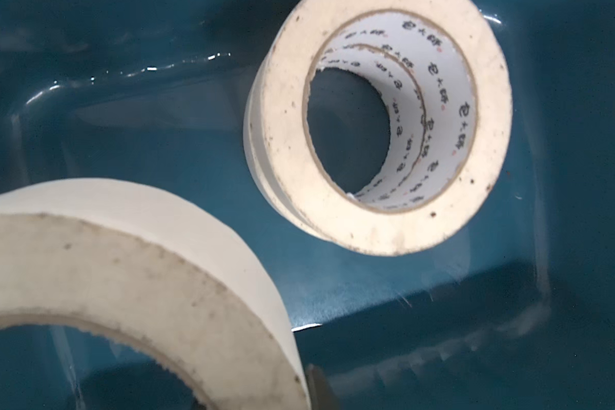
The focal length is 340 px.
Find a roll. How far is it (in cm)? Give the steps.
Pixel: (384, 23)
Opposite edges: (268, 52), (500, 168)
Size in the image = sqrt((500 - 268)^2 + (168 - 52)^2) = 259 px
Real size: about 11.4 cm
Distance from the camera = focal length * real size / size in the image = 340 * 11.4 / 259 = 15.0 cm
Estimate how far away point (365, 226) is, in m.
0.148
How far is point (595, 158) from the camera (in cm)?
20.0
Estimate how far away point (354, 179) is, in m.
0.223
